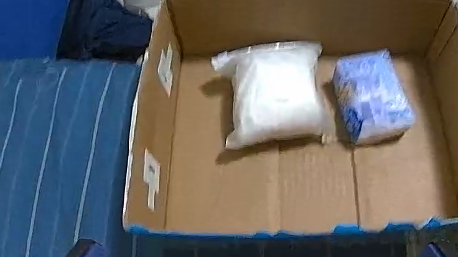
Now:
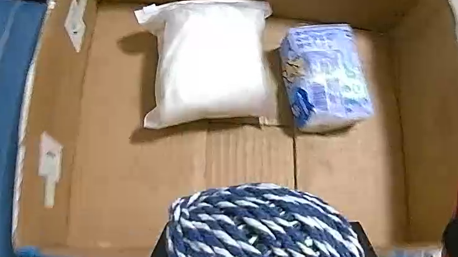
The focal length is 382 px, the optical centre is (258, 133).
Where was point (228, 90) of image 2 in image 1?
[291, 115]
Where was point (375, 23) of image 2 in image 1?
[412, 47]
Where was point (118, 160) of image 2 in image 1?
[206, 177]
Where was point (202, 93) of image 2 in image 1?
[270, 118]
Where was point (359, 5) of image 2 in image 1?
[395, 34]
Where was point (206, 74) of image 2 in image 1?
[272, 101]
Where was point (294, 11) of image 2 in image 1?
[342, 47]
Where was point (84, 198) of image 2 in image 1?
[179, 209]
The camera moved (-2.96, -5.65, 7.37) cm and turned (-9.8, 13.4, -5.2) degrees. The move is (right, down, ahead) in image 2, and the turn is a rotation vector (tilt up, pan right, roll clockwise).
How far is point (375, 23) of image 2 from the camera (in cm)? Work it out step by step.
In image 1: (412, 47)
Lens distortion: too large to triangulate
Depth ≈ 42.7 cm
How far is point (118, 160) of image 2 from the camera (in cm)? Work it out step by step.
In image 1: (206, 177)
Lens distortion: too large to triangulate
Depth ≈ 34.8 cm
